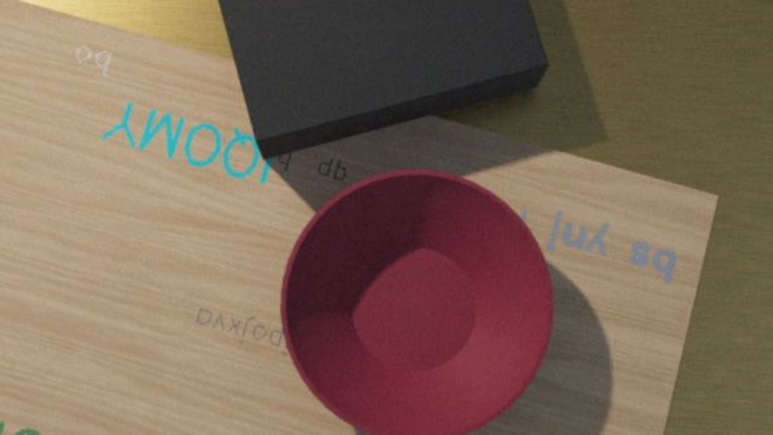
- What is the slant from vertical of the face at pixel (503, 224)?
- 39 deg
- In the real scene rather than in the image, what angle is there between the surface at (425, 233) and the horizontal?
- 42 deg
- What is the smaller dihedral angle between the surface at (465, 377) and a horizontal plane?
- 43 deg
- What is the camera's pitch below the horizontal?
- 80 deg
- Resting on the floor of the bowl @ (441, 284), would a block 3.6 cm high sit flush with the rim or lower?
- no
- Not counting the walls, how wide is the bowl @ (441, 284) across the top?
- 8.5 cm
